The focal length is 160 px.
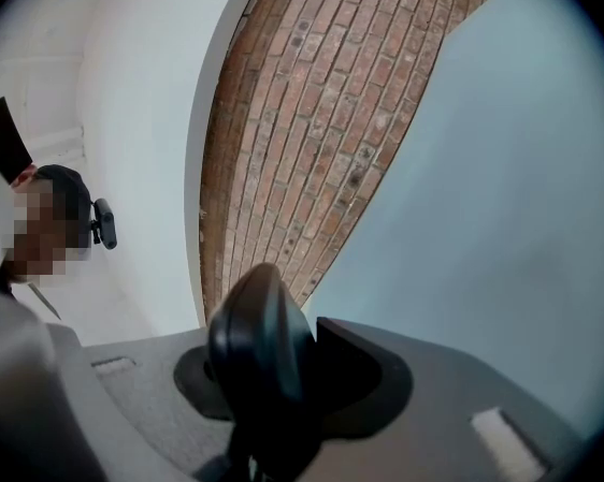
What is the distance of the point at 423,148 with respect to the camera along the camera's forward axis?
0.303m

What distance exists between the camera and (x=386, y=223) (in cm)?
38.9

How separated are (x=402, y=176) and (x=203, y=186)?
2.489ft

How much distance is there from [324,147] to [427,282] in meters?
0.472

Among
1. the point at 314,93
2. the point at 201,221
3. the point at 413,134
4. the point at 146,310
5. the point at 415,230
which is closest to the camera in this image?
the point at 415,230

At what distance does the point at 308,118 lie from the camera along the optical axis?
44.7 centimetres

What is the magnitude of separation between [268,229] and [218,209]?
256mm

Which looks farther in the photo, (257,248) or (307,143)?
(257,248)

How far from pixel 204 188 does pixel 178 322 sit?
146.4 centimetres

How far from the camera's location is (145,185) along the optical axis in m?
0.539

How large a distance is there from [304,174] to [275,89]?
1.012 feet

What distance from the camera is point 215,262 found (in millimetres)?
878

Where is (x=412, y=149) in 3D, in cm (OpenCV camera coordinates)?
(29.4, -23.9, 35.5)

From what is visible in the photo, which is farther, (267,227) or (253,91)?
(267,227)

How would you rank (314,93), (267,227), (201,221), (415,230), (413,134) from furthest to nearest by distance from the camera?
(201,221) > (267,227) > (314,93) > (413,134) > (415,230)

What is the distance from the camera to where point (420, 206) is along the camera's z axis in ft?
0.912

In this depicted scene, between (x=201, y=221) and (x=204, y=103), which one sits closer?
(x=204, y=103)

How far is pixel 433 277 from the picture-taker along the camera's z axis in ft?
0.661

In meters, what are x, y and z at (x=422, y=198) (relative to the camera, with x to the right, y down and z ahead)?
(0.238, -0.083, 0.278)

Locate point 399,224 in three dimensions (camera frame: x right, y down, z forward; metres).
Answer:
(0.215, -0.035, 0.334)

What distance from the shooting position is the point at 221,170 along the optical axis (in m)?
0.590

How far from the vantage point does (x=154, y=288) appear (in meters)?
1.036

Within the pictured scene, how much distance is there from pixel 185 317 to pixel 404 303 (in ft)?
5.194
